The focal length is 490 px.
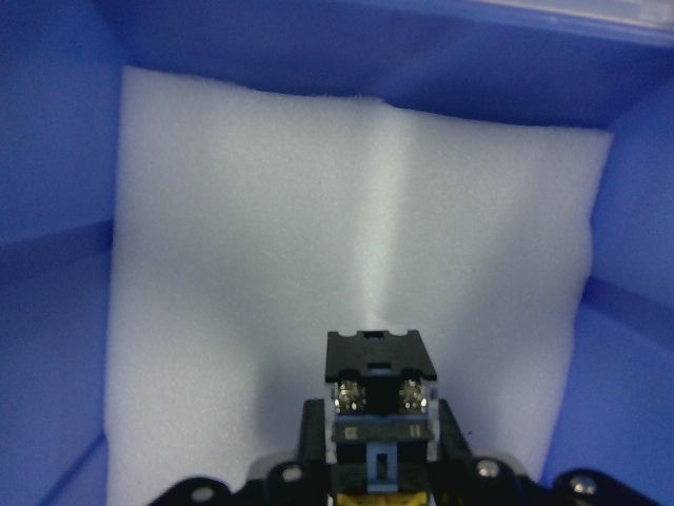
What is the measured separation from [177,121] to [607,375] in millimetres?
171

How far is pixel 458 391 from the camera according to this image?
0.19 m

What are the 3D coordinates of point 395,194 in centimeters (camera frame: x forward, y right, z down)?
(17.5, 2.0, -2.1)

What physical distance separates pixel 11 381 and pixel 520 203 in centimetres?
16.7

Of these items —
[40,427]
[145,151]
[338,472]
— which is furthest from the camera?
[145,151]

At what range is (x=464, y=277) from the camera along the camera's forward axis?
18.0 cm

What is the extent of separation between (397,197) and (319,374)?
7.2 centimetres

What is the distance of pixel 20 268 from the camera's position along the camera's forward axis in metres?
0.13

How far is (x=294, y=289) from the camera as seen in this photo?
7.07 inches

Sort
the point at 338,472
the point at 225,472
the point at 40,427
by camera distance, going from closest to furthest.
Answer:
the point at 338,472 → the point at 40,427 → the point at 225,472

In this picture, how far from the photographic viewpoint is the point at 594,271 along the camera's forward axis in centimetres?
17.7

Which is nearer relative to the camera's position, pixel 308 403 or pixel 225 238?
pixel 308 403

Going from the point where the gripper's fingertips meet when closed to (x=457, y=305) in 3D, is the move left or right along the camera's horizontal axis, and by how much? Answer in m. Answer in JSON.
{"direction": "right", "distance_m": 0.032}

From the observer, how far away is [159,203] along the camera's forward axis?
0.567 ft

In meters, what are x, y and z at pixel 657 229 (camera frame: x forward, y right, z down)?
(0.152, 0.099, -0.007)

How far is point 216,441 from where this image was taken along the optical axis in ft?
0.62

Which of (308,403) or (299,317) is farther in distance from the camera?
(299,317)

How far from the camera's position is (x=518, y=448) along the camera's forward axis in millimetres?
192

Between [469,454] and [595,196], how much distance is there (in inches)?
4.29

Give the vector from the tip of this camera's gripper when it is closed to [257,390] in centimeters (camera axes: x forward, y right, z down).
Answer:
(2.5, -4.3, -0.6)

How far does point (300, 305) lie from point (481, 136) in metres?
0.09

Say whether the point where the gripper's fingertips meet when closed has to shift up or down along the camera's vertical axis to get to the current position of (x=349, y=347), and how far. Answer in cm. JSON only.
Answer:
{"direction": "up", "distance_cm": 3.0}

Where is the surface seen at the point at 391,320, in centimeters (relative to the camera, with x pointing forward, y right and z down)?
(18.2, 1.9, 2.5)

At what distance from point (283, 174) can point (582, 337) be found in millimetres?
124

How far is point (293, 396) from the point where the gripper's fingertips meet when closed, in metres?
0.04

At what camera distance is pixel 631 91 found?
0.16 m
